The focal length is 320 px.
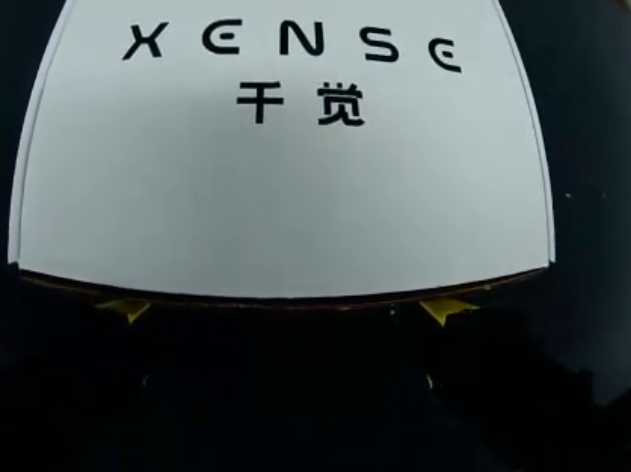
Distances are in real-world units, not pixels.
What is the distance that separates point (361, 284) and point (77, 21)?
126 mm

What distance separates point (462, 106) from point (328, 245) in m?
0.064

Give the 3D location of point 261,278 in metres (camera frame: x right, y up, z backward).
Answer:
(-0.013, -0.011, -0.078)

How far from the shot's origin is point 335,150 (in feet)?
0.275

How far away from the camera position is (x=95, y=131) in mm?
71

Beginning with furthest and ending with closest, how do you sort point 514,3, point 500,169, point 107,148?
point 514,3, point 500,169, point 107,148

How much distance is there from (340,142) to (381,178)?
15 millimetres

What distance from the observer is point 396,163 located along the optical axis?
87 mm

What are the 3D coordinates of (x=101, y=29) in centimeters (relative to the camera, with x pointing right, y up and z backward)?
(-7.0, 6.5, -7.0)

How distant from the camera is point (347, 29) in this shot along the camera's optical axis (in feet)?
0.277

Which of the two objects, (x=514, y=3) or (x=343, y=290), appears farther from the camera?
(x=514, y=3)

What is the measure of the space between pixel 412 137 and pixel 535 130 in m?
0.057

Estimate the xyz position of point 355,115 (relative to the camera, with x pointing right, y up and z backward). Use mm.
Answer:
(12, 34, -85)

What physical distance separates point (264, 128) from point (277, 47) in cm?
2.7

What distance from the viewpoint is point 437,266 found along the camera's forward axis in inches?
3.31

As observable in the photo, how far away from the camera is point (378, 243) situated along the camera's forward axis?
0.084 metres

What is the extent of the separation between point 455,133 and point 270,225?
0.210 ft

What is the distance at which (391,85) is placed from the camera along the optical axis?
87 millimetres

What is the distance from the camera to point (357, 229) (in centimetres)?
8.4

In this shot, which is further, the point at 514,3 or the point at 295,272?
the point at 514,3

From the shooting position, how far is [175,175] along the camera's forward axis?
0.076 metres

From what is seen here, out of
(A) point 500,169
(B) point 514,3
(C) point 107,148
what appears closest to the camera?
(C) point 107,148

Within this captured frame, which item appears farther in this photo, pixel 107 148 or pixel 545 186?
pixel 545 186
